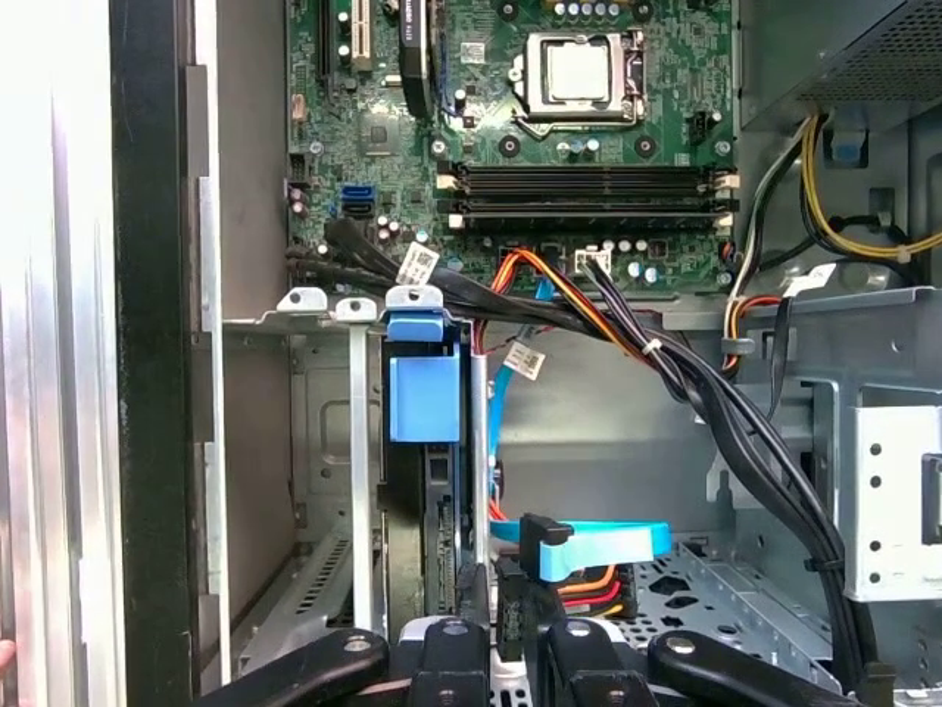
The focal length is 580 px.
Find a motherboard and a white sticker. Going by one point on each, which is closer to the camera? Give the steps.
Motherboard: at (476, 128), depth ≈ 31.6 cm
White sticker: at (420, 258), depth ≈ 24.5 cm
Depths: 24.5 < 31.6
Closer to the camera: white sticker
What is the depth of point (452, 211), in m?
0.30
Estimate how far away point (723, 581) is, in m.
0.27
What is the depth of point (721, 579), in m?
0.28
